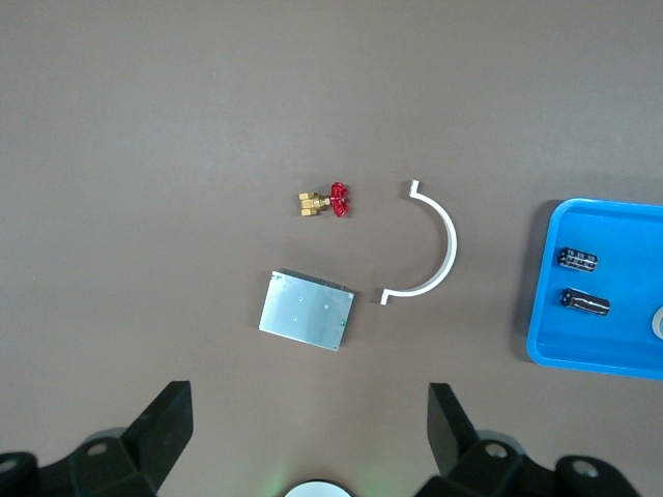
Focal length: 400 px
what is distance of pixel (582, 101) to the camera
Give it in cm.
59.0 centimeters

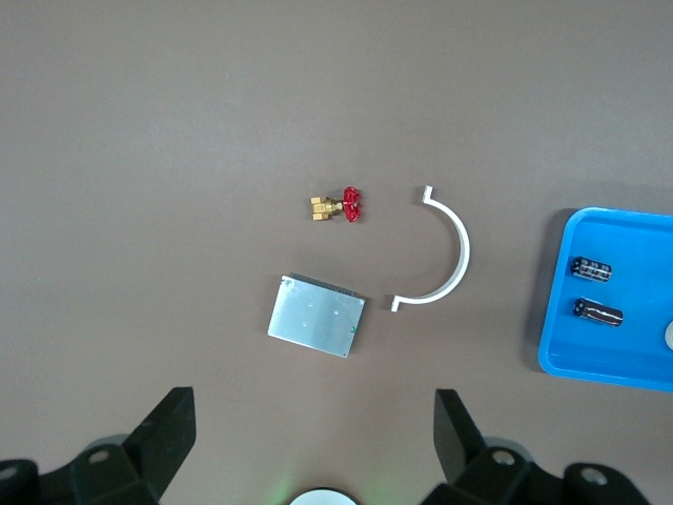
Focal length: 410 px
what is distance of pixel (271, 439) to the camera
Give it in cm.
70.3 centimeters

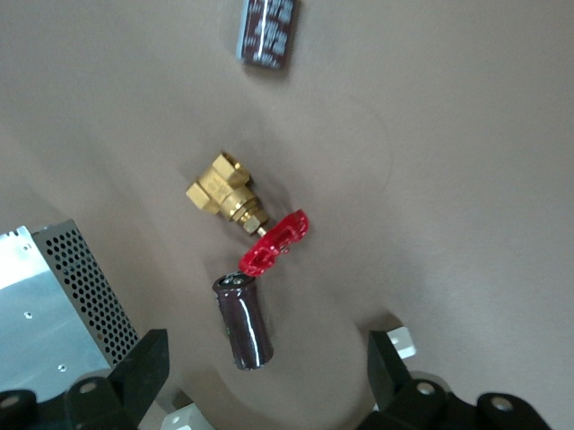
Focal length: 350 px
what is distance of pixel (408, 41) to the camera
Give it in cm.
20.8 centimeters

